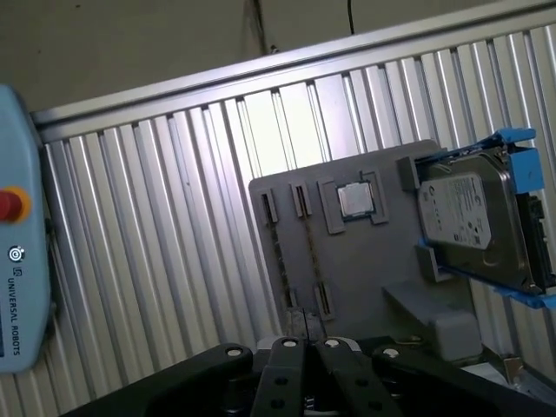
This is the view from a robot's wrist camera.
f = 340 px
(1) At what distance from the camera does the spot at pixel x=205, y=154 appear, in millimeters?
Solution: 375
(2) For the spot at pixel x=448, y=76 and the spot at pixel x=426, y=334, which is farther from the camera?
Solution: spot at pixel x=448, y=76
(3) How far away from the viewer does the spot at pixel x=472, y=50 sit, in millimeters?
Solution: 368
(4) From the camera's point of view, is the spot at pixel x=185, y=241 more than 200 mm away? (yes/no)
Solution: Yes.
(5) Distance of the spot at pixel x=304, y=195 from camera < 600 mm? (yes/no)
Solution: Yes.
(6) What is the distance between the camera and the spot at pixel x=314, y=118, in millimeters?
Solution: 372
